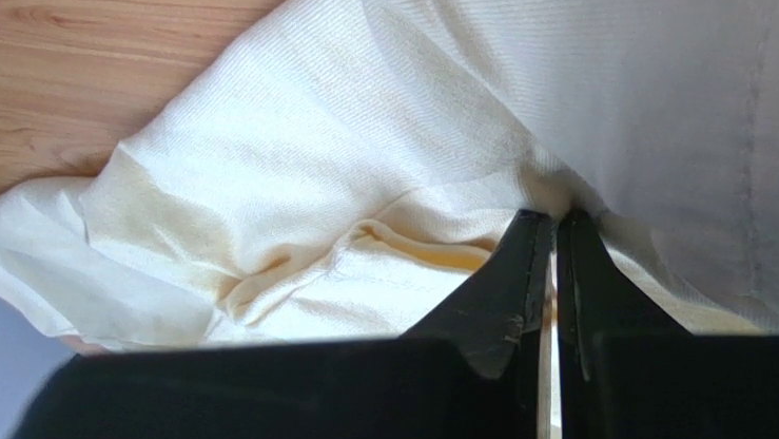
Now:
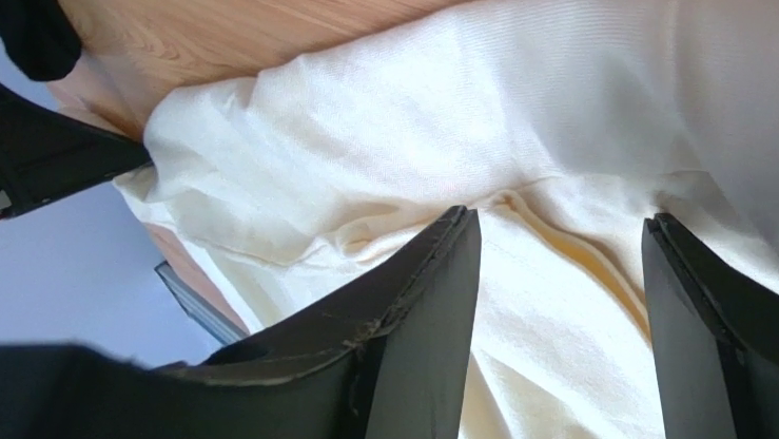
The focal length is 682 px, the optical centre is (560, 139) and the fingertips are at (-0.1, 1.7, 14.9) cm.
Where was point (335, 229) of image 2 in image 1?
[227, 295]
